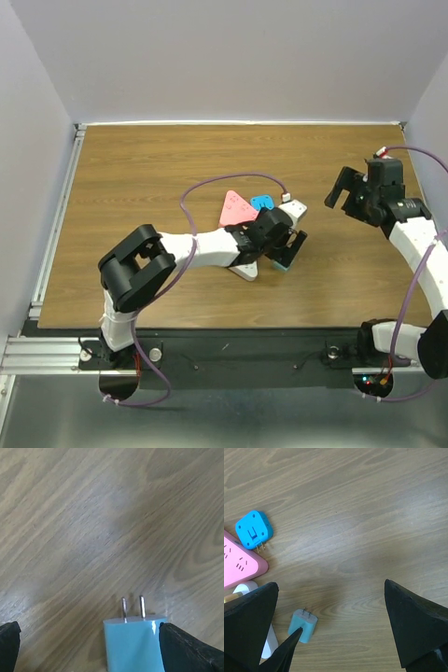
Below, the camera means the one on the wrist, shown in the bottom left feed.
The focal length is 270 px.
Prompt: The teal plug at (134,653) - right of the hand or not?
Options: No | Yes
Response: Yes

